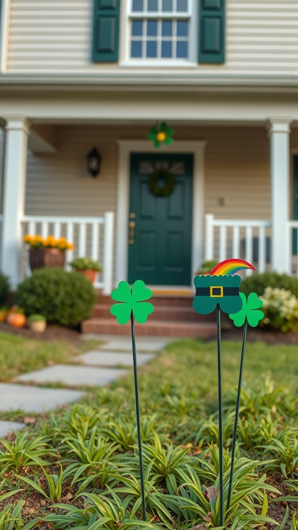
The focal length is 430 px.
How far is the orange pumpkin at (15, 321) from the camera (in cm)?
545.7
